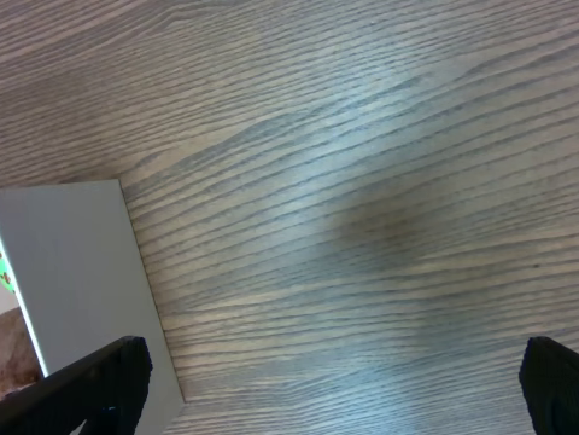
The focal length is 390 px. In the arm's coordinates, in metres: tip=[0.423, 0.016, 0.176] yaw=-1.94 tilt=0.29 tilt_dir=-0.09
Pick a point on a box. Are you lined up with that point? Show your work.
Box: pixel (58, 225)
Spot straight below the gripper: (351, 227)
Offset right in the image ≈ -0.168 m
Offset up in the image ≈ 0.008 m
Image right, in the arm's axes = (cos(yaw), sin(yaw)) = (cos(-1.94), sin(-1.94)) = (-0.361, -0.933)
Image up, in the arm's axes = (-sin(yaw), cos(yaw)) = (0.933, -0.361)
Move = offset right * image right + offset up * image up = -0.168 * (-0.361, -0.933) + 0.008 * (0.933, -0.361) = (0.068, 0.154) m
Target = tip + move = (0.423, 0.016) + (0.068, 0.154) = (0.491, 0.170) m
Distance to move = sqrt(0.068^2 + 0.154^2) = 0.168 m
Lined up (within 0.02 m)? 0.168 >= 0.02, so no
